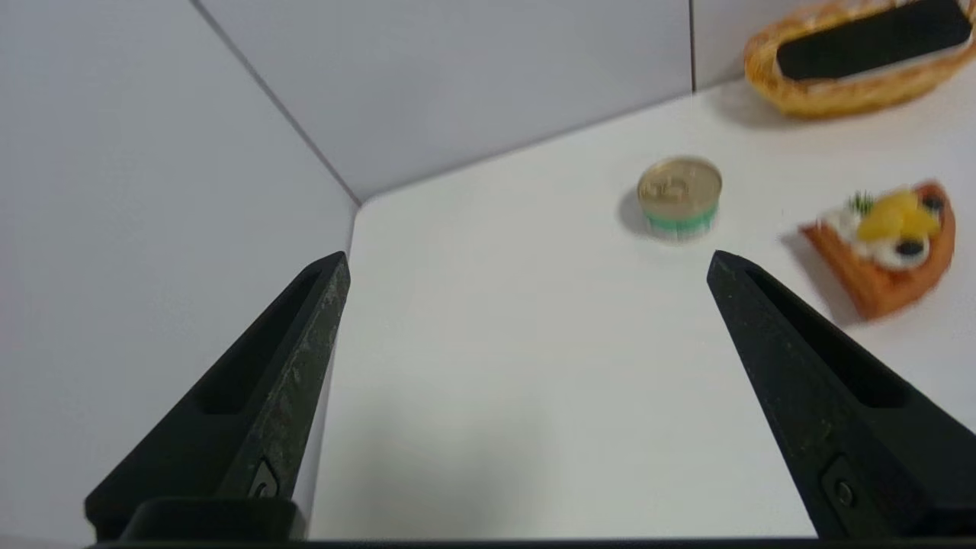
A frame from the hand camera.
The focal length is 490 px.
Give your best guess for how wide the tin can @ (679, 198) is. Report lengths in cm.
Just about 6.6cm.
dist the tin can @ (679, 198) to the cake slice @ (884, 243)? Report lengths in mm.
Approximately 139mm.
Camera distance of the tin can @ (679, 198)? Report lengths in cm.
Approximately 39.8cm.
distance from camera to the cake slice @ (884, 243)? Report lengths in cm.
Around 30.8cm.
